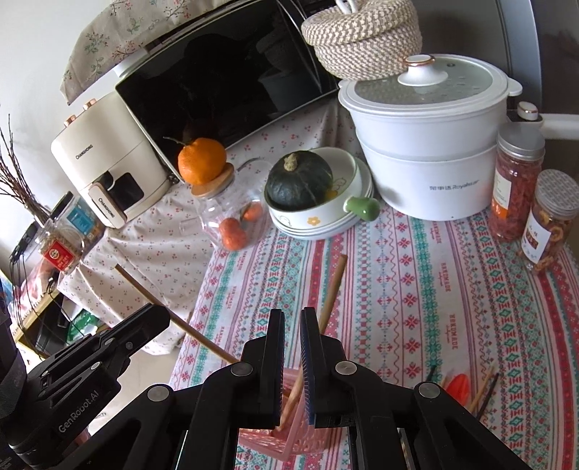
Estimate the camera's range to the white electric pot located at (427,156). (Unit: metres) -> About 0.257 m.
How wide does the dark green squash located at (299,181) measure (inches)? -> Best guess: 4.1 in.
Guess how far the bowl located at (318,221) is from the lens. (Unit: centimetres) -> I'd estimate 36.7 cm.
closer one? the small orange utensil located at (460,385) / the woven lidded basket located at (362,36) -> Going with the small orange utensil.
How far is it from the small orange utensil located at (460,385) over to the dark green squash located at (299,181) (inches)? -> approx 12.9 in
